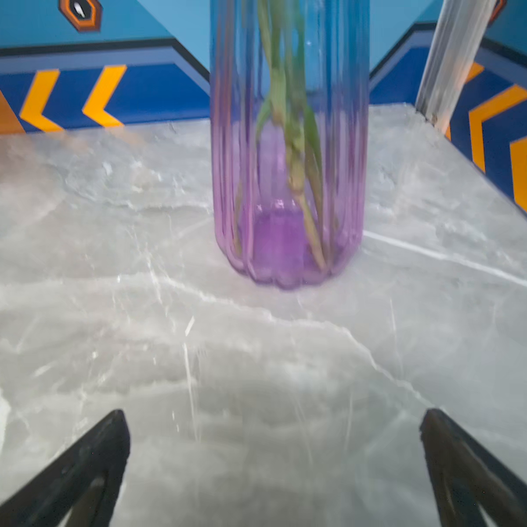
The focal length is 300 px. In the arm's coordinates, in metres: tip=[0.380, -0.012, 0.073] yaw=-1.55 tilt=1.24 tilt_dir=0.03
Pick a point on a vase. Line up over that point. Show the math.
Vase: pixel (289, 48)
Going straight down, the gripper lands at: (275, 468)
Offset right in the image ≈ 0.009 m
Offset up in the image ≈ 0.118 m
Image right, in the arm's axes = (cos(yaw), sin(yaw)) = (cos(-1.55), sin(-1.55)) = (0.021, -1.000)
Image up, in the arm's axes = (-sin(yaw), cos(yaw)) = (1.000, 0.021)
Move = offset right × image right + offset up × image up = 0.009 × (0.021, -1.000) + 0.118 × (1.000, 0.021) = (0.118, -0.007) m
New position = tip + move = (0.380, -0.012) + (0.118, -0.007) = (0.498, -0.019) m
Length of the move = √(0.118² + (-0.007)²) = 0.118 m
Lined up before moving (within 0.02 m)? 0.118 ≥ 0.02, so no
